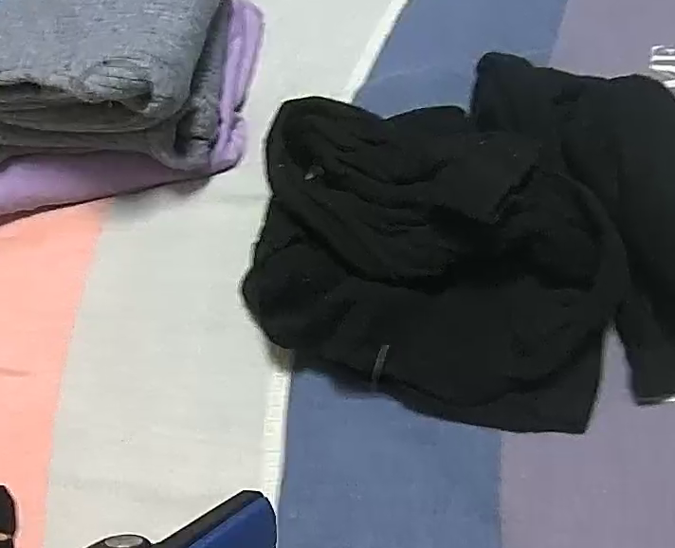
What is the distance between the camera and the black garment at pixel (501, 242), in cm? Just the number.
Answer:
44.4
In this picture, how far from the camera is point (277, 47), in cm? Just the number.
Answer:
68.1
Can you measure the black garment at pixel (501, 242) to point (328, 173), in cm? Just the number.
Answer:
15.0
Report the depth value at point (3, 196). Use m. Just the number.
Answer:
0.643
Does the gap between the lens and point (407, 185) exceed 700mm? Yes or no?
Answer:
No
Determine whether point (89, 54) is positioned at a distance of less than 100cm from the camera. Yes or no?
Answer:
Yes
